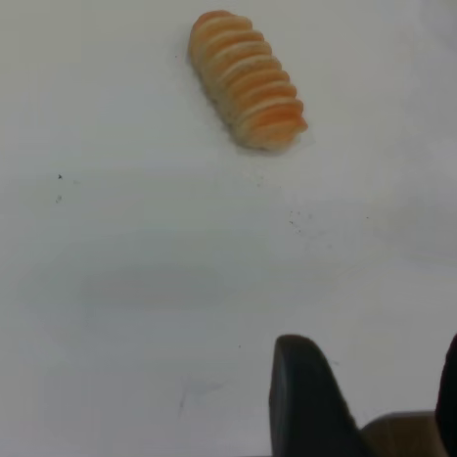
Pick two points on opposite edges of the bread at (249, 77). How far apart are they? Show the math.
Physical size: about 6.1 cm
Edge pixels: (213, 100), (277, 60)
Size in the image = sqrt((277 - 213)^2 + (100 - 60)^2) = 75 px
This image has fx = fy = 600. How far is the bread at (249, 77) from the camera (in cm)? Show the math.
Depth = focal length * physical size / size in the image = 600 * 6.1 / 75 = 48.8 cm
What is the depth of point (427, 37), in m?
0.560
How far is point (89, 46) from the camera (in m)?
0.573
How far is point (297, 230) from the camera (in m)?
0.479
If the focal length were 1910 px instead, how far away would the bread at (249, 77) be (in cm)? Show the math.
Depth = focal length * physical size / size in the image = 1910 * 6.1 / 75 = 155.3 cm
